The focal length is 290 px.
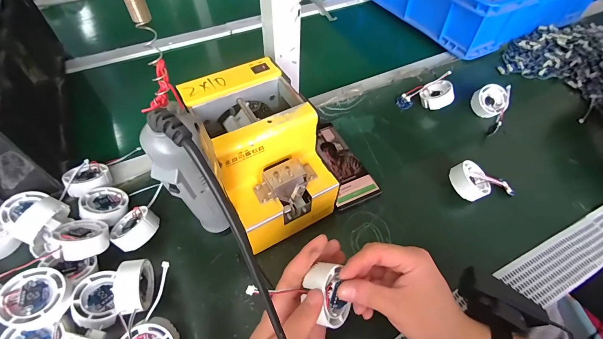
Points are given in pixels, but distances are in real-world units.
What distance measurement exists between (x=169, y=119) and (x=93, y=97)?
29.42 inches

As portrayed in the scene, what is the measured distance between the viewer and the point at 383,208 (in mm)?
414

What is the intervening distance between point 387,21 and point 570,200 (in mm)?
597

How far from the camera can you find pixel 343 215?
411mm

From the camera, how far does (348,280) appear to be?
26.2 cm

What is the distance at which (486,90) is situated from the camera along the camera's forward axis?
514mm

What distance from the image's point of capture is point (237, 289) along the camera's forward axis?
13.71 inches

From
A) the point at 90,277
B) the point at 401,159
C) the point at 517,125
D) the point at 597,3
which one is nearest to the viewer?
the point at 90,277

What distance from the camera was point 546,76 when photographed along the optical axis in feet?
1.968

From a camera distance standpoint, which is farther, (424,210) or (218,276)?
(424,210)

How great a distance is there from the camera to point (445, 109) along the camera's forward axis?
1.752 feet

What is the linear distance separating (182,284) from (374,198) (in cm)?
27.8

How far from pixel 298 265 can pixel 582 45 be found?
0.790m

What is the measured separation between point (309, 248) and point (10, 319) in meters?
0.285

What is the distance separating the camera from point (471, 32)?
0.586 m

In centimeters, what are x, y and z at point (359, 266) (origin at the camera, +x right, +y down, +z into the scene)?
(5.3, 8.8, 26.5)

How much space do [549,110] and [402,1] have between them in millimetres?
401

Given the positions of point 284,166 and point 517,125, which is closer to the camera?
point 284,166

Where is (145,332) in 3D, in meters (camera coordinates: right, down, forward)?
(-0.153, 0.160, 0.286)

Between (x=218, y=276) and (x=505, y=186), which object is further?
(x=505, y=186)

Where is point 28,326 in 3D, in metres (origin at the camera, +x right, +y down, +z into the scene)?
(-0.270, 0.156, 0.288)

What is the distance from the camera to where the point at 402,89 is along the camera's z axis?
0.555 m

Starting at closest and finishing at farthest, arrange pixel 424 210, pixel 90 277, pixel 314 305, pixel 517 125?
pixel 314 305, pixel 90 277, pixel 424 210, pixel 517 125
